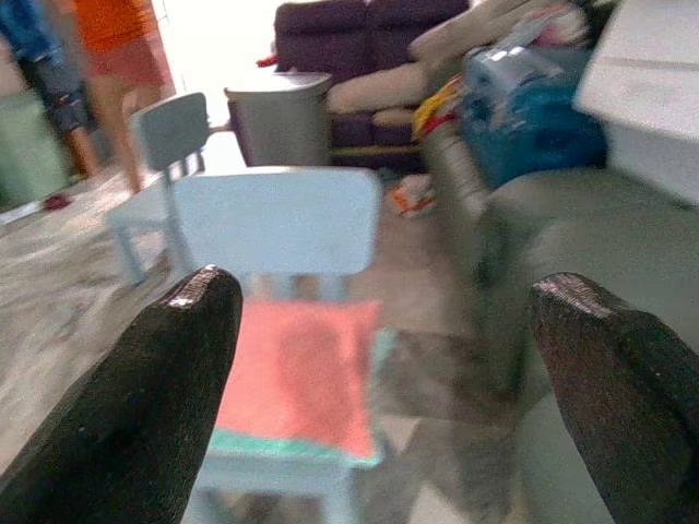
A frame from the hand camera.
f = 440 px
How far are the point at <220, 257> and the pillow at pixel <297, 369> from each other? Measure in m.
around 0.292 m
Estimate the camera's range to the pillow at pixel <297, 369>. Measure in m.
around 0.647 m
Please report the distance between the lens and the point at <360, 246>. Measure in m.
around 0.791 m
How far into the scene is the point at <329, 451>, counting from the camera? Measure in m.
around 0.644 m
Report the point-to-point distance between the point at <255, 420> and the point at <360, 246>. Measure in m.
around 0.338 m
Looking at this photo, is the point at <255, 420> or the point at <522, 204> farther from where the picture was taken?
the point at <522, 204>
